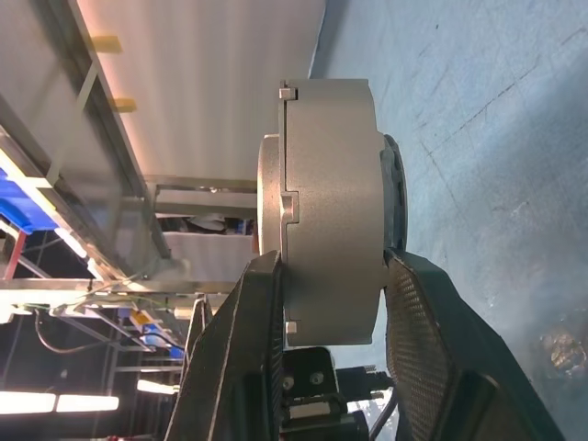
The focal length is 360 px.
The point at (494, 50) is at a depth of 7 in.
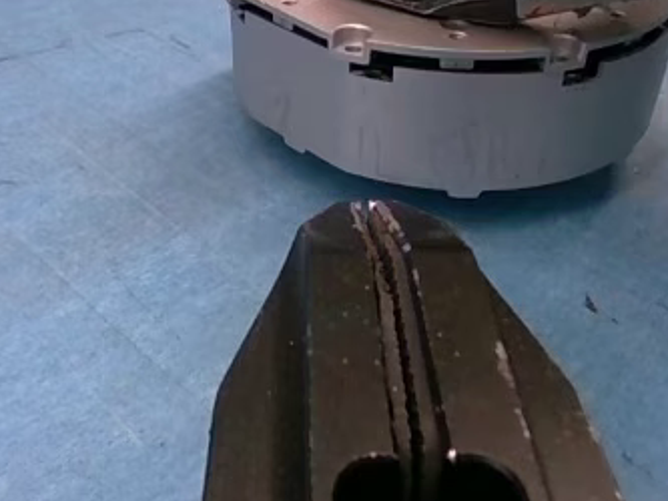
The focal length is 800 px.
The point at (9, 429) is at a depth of 5 in.
